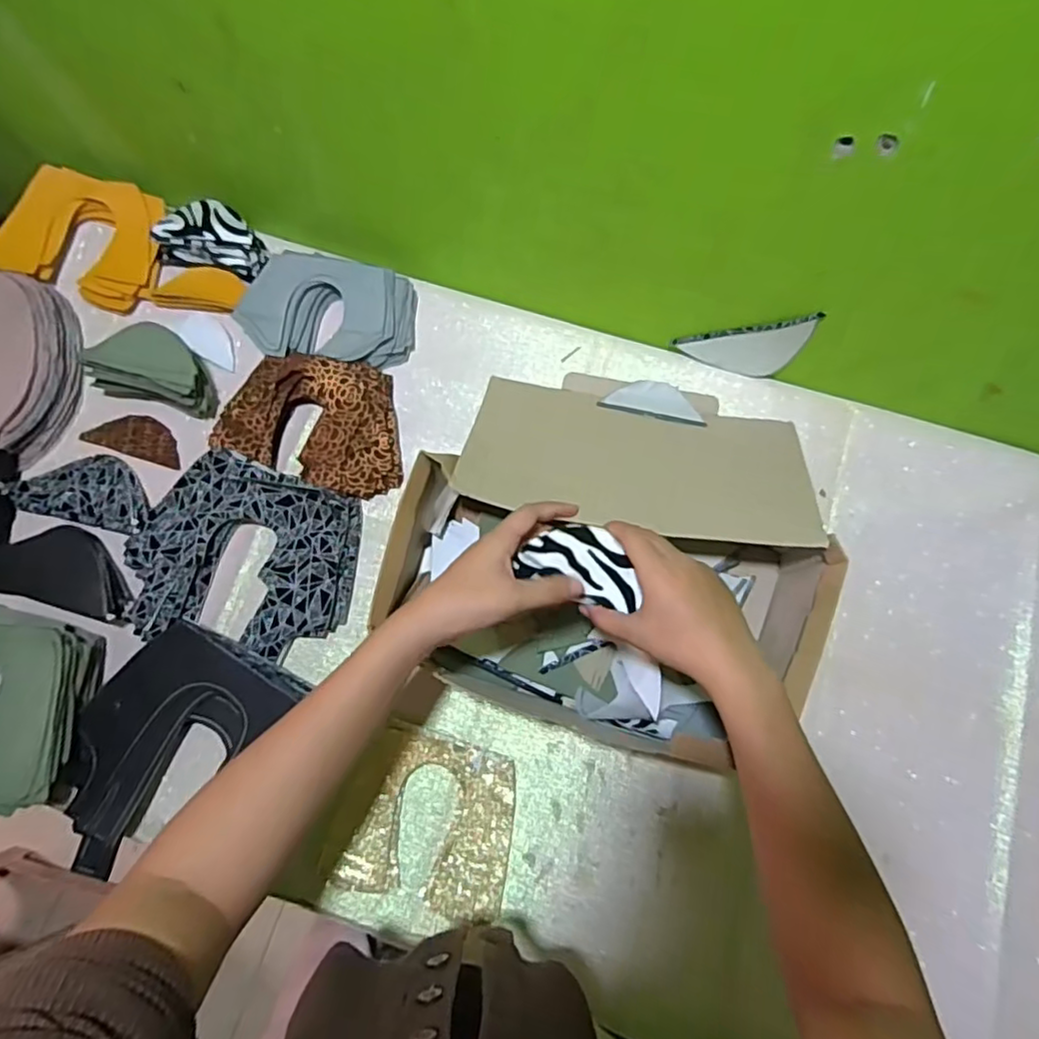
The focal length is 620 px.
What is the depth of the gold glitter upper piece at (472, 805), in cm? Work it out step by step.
Endpoints: (456, 740), (431, 916)
True span ≈ 15.1 cm
Span in the image = sqrt((456 - 431)^2 + (916 - 740)^2) = 178 px
Depth = focal length * true span / span in the image = 620 * 15.1 / 178 = 52.6 cm
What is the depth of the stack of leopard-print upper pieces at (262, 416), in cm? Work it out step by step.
Endpoints: (208, 443), (400, 443)
True span ≈ 19.3 cm
Span in the image = 400 - 208 = 192 px
Depth = focal length * true span / span in the image = 620 * 19.3 / 192 = 62.3 cm
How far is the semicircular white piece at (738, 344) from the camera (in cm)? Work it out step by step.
Endpoints: (671, 346), (824, 318)
True span ≈ 15.6 cm
Span in the image = sqrt((824 - 671)^2 + (346 - 318)^2) = 156 px
Depth = focal length * true span / span in the image = 620 * 15.6 / 156 = 62.0 cm
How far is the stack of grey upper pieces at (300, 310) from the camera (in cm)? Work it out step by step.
Endpoints: (234, 309), (415, 330)
True span ≈ 19.4 cm
Span in the image = sqrt((415 - 234)^2 + (330 - 309)^2) = 182 px
Depth = focal length * true span / span in the image = 620 * 19.4 / 182 = 66.1 cm
